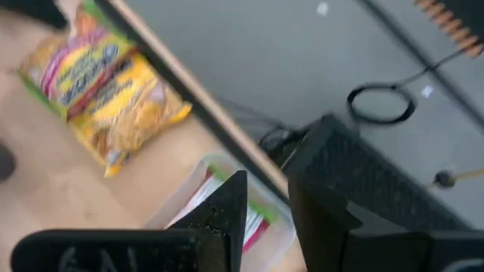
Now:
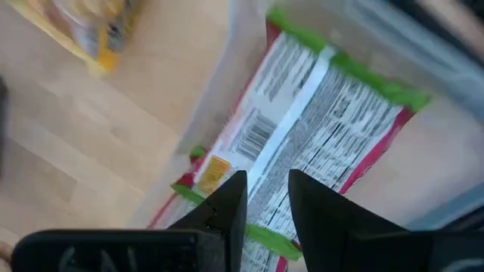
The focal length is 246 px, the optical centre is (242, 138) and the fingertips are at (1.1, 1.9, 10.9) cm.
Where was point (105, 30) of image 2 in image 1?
[125, 155]
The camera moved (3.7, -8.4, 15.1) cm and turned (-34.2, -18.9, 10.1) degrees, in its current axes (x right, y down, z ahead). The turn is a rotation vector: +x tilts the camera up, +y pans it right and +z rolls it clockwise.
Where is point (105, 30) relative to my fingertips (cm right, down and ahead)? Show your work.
Match in image 1: (125, 155)
Lens distortion: small
Corrected for the turn = (125, 155) rotated by (34.2, 18.9, -10.1) degrees = (199, 16)
Shift in x = 199 - 105 = 94 px
Pixels from centre = 199 - 242 = -43 px
Depth = (focal length * move right - pixels from centre * move ahead) / shift = (246 * 3.7 - (-43) * 15.1) / 94 = (910.2 - (-649.3)) / 94 = 1559.5 / 94 = 16.6 cm
Right of the camera ~ -9.4 cm
Down from the camera ~ -7.4 cm
From the fingertips = (right, down, depth) - fingertips = (-9.4, -7.4, 16.6) - (1.1, 1.9, 10.9) = (-10.5, -9.3, 5.7) cm
Between the fingers? no
